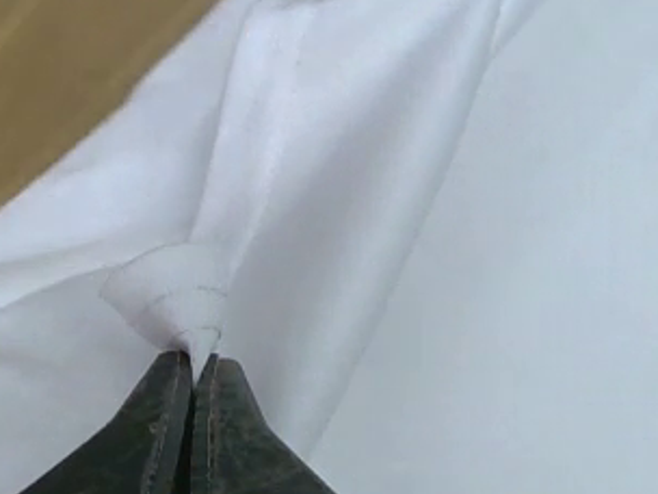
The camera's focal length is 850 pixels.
How far away from the viewer does the spot at pixel <42, 46> sit in m? 0.253 m.
does the camera sit more than 0.51 m from the spot at pixel <522, 417>
Yes or no? No.
Depth of the spot at pixel <412, 488> from the viewer in m? 0.252 m.
